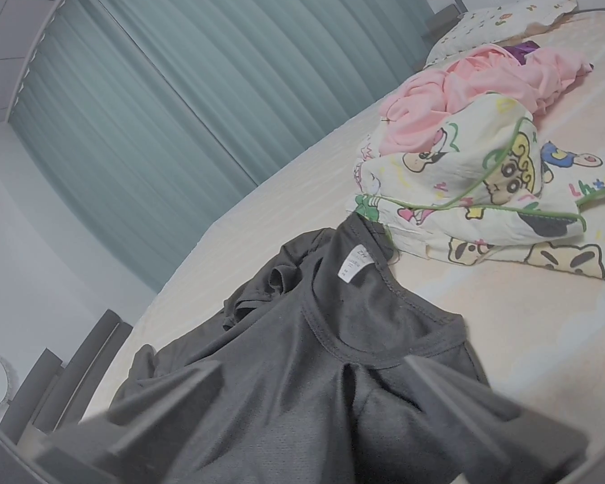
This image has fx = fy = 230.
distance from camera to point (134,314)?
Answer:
about 1.9 m
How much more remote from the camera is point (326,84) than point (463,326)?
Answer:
about 1.2 m
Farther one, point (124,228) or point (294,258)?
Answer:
point (124,228)
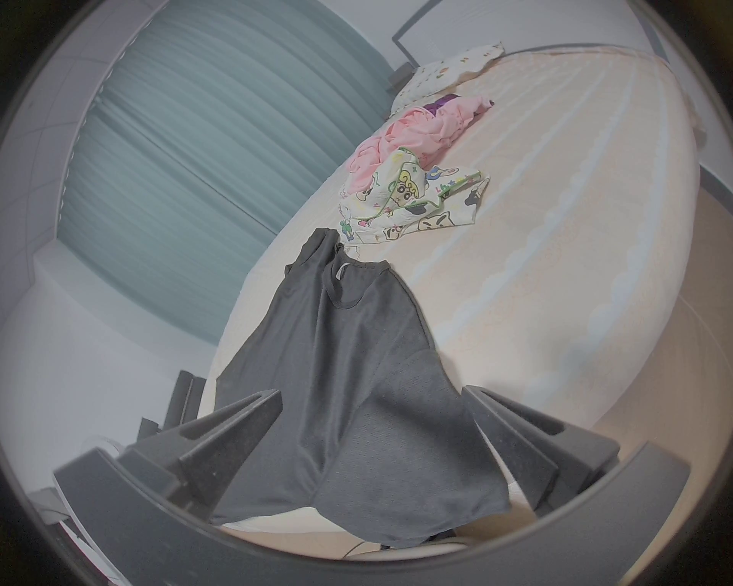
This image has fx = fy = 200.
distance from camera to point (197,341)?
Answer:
about 1.9 m
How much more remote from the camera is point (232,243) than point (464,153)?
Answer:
about 1.3 m
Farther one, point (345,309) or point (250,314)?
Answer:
point (250,314)
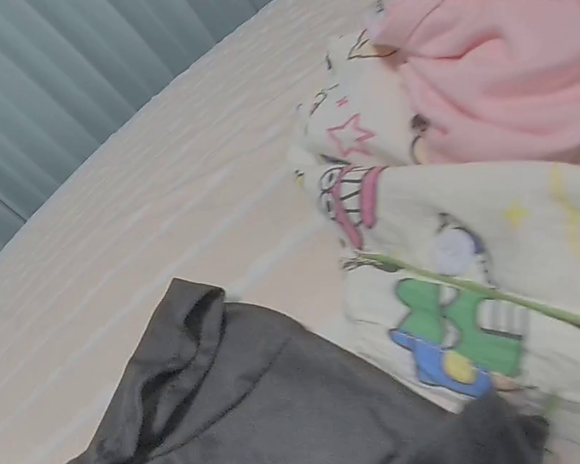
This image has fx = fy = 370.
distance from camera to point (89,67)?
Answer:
about 1.2 m
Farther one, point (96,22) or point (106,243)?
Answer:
point (96,22)
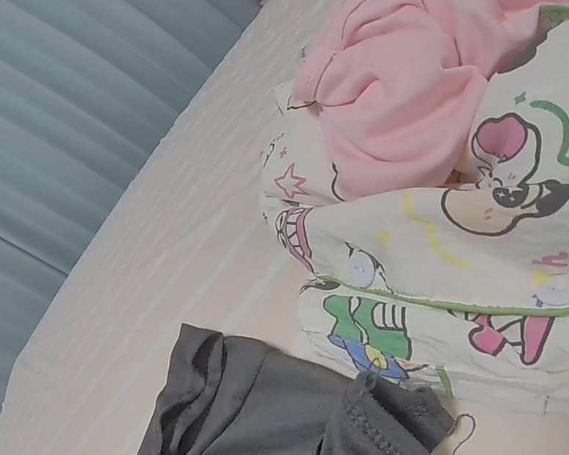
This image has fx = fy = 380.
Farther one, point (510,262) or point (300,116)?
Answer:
point (300,116)
